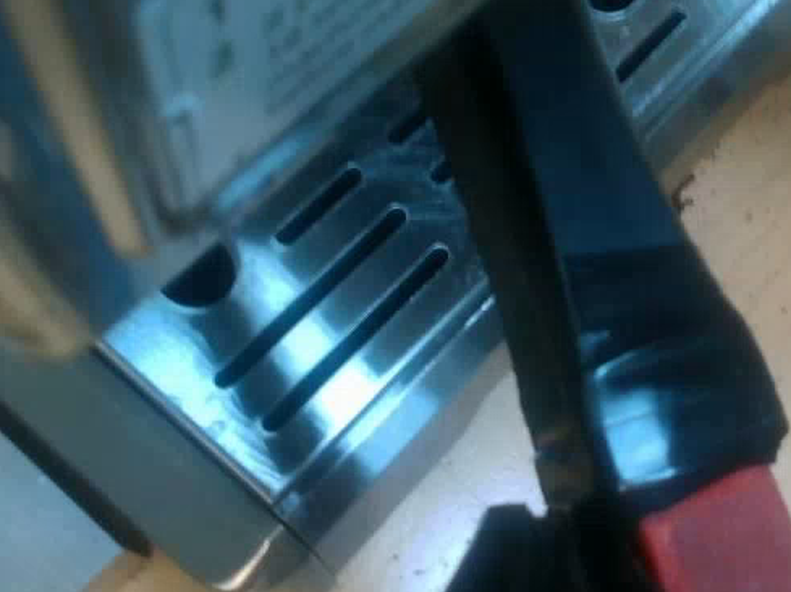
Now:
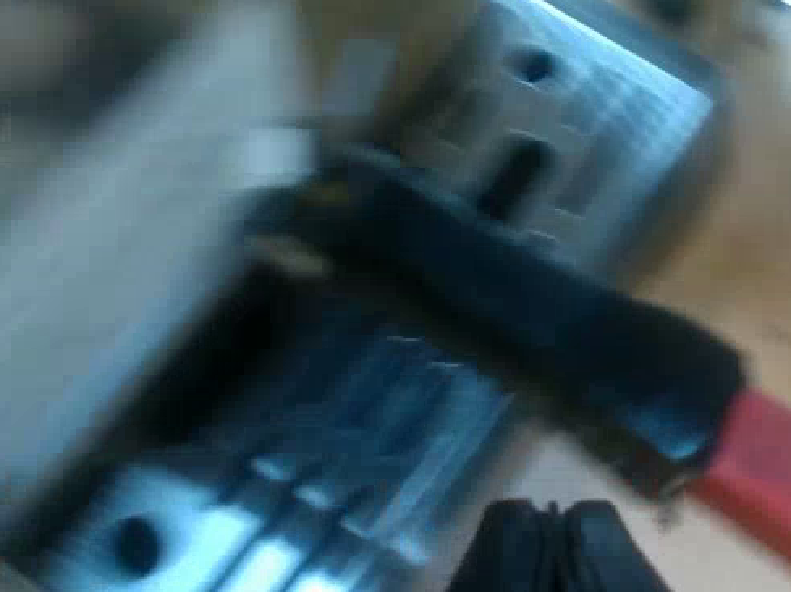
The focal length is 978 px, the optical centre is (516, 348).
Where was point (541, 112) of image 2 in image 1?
out of view
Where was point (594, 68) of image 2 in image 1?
out of view
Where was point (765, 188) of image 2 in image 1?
out of view
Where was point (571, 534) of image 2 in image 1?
on the gripper
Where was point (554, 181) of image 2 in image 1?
out of view
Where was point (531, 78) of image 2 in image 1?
out of view
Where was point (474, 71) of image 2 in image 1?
out of view
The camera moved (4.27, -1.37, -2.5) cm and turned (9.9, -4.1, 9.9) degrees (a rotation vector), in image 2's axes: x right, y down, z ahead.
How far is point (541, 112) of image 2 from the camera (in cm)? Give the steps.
In image 1: out of view, so can't triangulate
Depth by eye ≈ 35.7 cm
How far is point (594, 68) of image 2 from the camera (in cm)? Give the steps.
In image 1: out of view, so can't triangulate
Depth by eye ≈ 36.7 cm
